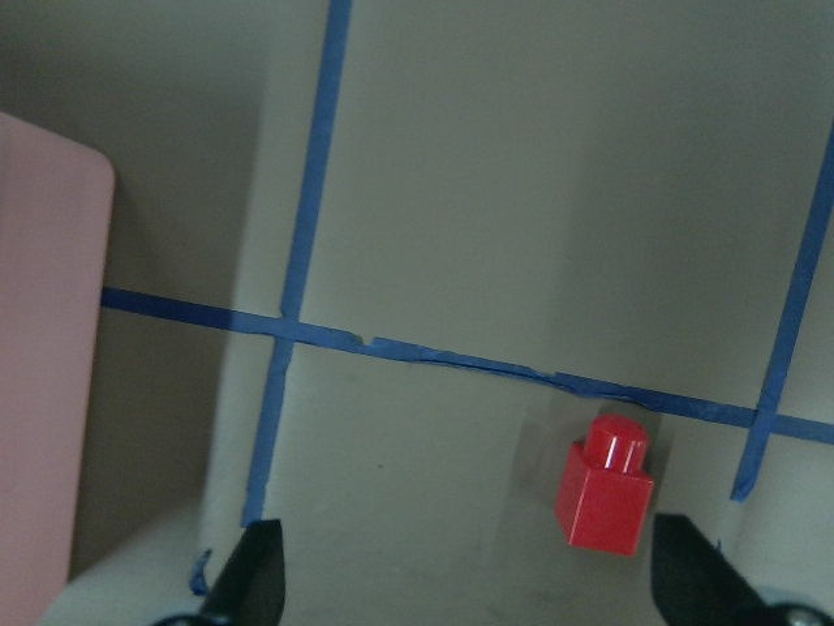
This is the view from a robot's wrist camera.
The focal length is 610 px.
Edge to edge, how wide is the red block at <606, 487> (cm)?
Answer:
4.0
Estimate depth: the red block at <606, 487>. Answer in cm.
Answer:
26.8
What size is the red block at <606, 487> along its longest edge (cm)?
Answer:
6.1
